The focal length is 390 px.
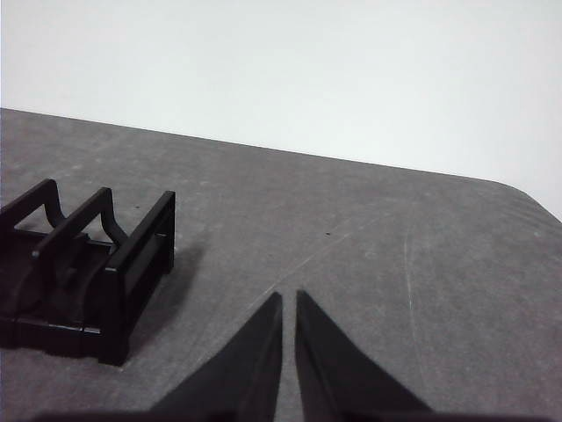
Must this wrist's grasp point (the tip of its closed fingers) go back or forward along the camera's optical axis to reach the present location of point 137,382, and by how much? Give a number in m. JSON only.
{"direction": "forward", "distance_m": 0.134}

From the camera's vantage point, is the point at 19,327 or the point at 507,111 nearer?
the point at 19,327

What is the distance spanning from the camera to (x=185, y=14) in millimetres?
637

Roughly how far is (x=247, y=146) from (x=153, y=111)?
17.6cm

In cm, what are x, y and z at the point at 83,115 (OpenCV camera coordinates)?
(-36.7, -16.9, 71.6)

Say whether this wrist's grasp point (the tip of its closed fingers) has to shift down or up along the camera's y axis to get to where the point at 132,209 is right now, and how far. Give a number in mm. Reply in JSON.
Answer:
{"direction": "up", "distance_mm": 30}

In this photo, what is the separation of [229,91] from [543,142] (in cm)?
55.1

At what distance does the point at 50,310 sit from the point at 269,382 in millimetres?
236

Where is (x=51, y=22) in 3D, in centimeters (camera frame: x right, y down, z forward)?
(-39.0, -30.9, 65.3)

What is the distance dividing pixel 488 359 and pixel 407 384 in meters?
0.085

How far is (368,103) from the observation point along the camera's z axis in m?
0.680

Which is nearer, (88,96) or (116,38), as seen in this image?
(116,38)

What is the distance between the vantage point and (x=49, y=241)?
9.80 inches

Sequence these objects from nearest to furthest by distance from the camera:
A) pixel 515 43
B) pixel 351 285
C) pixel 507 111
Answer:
pixel 351 285
pixel 515 43
pixel 507 111

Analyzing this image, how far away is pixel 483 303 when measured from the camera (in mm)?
392

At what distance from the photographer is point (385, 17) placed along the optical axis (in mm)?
622

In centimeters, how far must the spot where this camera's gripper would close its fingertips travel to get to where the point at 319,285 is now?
26.2

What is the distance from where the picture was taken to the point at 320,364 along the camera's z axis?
8.0 centimetres

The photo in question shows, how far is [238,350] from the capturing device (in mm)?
86

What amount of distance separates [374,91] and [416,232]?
28.0 cm

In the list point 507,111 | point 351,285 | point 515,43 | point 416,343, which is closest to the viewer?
point 416,343

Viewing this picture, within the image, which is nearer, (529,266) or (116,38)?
(529,266)

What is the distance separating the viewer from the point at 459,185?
0.704 m

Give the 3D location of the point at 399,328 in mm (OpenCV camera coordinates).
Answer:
(96, 102, 342)

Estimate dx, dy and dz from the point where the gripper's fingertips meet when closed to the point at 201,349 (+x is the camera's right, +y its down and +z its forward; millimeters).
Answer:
(-64, 72, 166)

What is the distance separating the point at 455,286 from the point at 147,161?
1.468 ft

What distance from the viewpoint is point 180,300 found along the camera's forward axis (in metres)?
0.332
